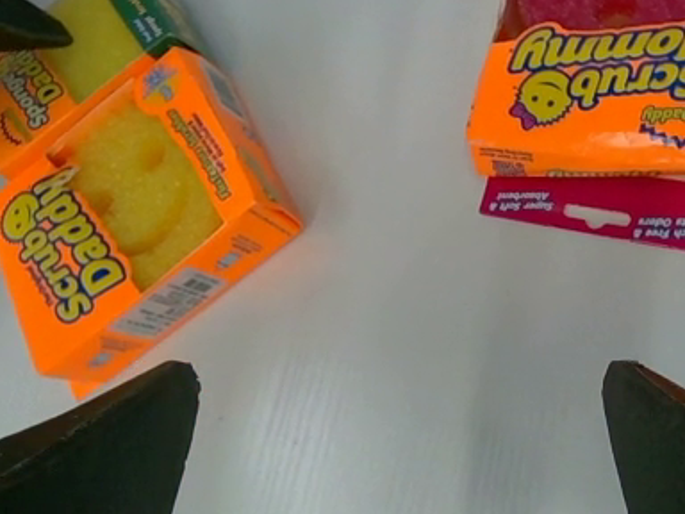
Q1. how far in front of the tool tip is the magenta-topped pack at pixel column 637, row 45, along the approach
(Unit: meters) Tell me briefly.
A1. 0.154 meters forward.

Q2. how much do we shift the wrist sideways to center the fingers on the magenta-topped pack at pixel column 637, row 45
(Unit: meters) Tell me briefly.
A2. Around 0.088 meters to the right.

